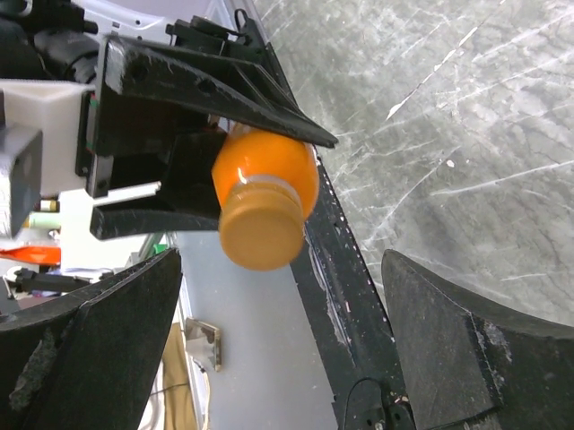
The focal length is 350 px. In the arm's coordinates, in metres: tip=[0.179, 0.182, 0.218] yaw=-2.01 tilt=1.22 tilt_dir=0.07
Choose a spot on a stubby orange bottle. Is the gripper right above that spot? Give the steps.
Stubby orange bottle: at (264, 172)
Spot straight below the gripper: (502, 250)
Error right in the picture ≈ -0.029 m
Error up in the picture ≈ 0.042 m
Picture right, in the arm's axes = (cos(yaw), sin(yaw)) = (cos(-2.01), sin(-2.01)) = (-0.425, -0.905)
Picture up, in the arm's axes = (-sin(yaw), cos(yaw)) = (0.905, -0.425)
Move = error right × picture right + error up × picture up = -0.029 × (-0.425, -0.905) + 0.042 × (0.905, -0.425) = (0.050, 0.008) m
New position = tip + move = (0.179, 0.182) + (0.050, 0.008) = (0.229, 0.190) m
Length of the move = √(0.050² + 0.008²) = 0.051 m
Lined up (within 0.02 m)? 0.051 ≥ 0.02, so no
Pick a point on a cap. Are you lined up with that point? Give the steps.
Cap: at (262, 221)
Spot straight below the gripper: (502, 250)
Error right in the picture ≈ -0.010 m
Error up in the picture ≈ 0.015 m
Picture right, in the arm's axes = (cos(yaw), sin(yaw)) = (cos(-2.01), sin(-2.01)) = (-0.425, -0.905)
Picture up, in the arm's axes = (-sin(yaw), cos(yaw)) = (0.905, -0.425)
Move = error right × picture right + error up × picture up = -0.010 × (-0.425, -0.905) + 0.015 × (0.905, -0.425) = (0.018, 0.003) m
New position = tip + move = (0.179, 0.182) + (0.018, 0.003) = (0.197, 0.185) m
Length of the move = √(0.018² + 0.003²) = 0.018 m
Lined up (within 0.02 m)? 0.018 < 0.02, so yes
